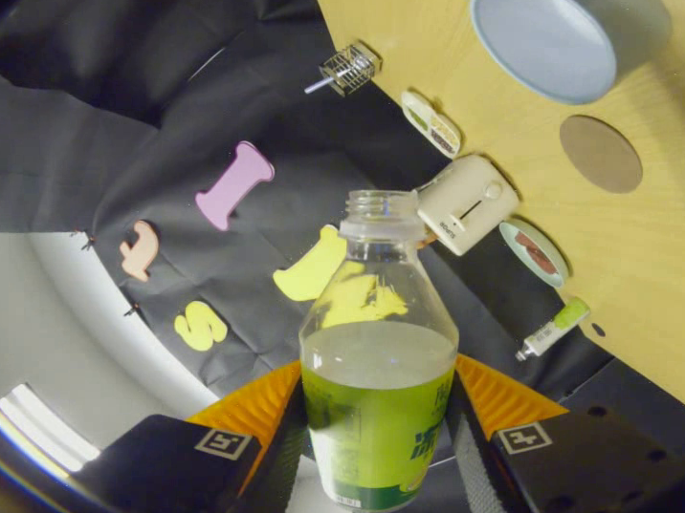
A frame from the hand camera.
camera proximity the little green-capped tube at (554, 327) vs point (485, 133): point (485, 133)
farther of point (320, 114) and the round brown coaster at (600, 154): point (320, 114)
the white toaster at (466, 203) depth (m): 0.457
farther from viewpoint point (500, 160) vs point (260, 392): point (500, 160)
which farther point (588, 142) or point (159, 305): point (159, 305)
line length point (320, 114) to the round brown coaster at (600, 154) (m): 0.687
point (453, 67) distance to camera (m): 0.307
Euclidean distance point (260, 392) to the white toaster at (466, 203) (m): 0.446
